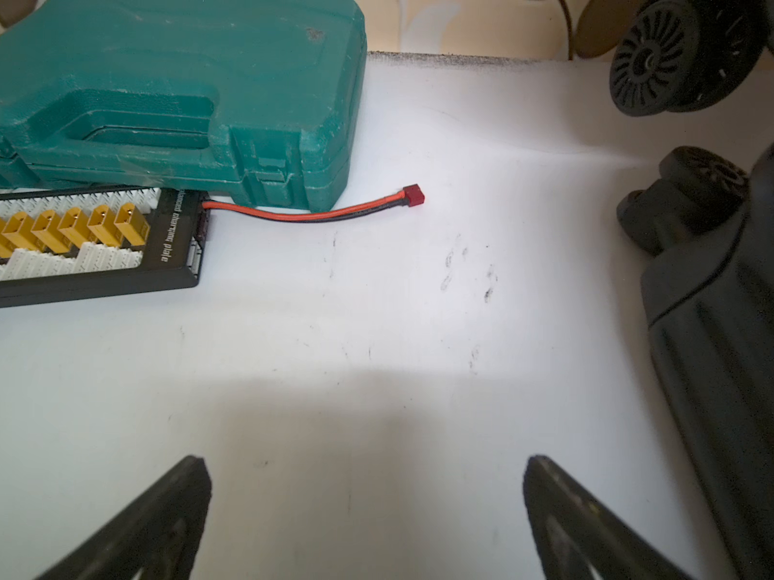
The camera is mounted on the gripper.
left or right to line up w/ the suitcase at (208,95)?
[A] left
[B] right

[A] left

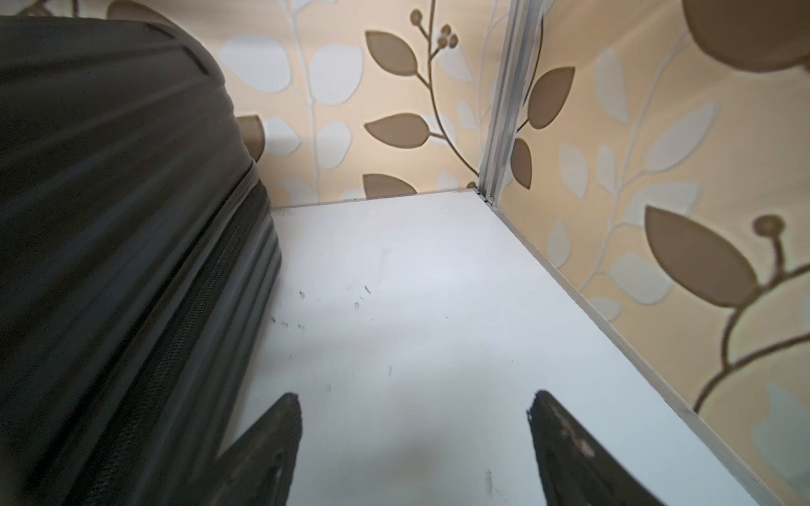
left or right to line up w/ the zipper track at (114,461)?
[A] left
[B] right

[A] left

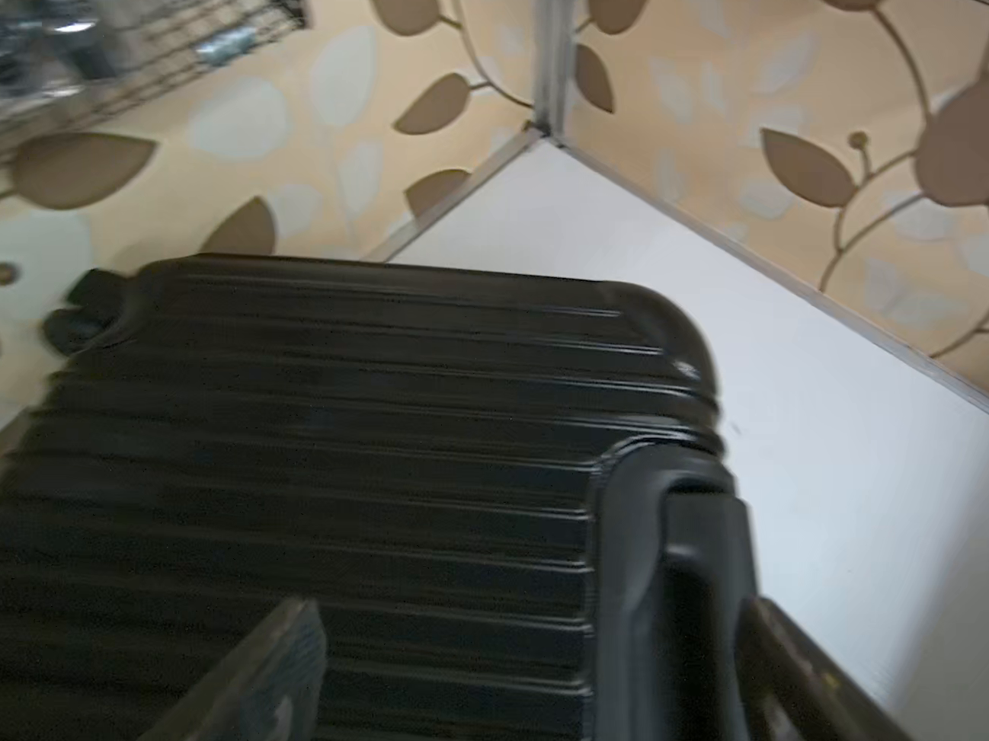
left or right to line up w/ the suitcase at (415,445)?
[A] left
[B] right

[A] left

